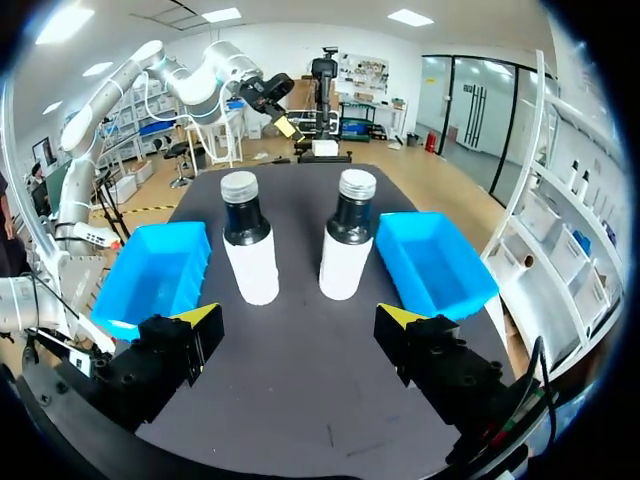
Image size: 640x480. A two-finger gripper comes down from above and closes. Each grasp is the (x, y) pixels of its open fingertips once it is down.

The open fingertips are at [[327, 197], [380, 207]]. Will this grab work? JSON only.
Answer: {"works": true}

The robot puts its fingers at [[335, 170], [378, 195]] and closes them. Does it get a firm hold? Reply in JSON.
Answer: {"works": false, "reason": "slips"}

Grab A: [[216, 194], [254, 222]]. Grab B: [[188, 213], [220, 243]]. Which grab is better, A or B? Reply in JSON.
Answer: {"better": "A", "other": "misses"}

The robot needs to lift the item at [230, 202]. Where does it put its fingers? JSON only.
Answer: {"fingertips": [[215, 211], [269, 201]]}

